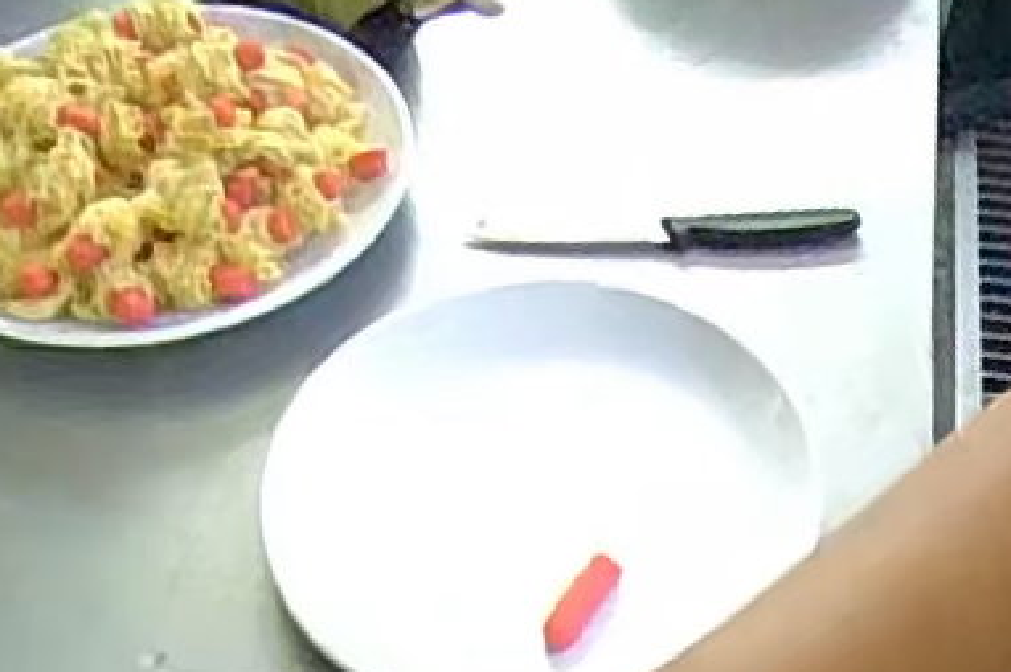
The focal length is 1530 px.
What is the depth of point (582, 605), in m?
0.627
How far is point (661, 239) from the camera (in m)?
0.796
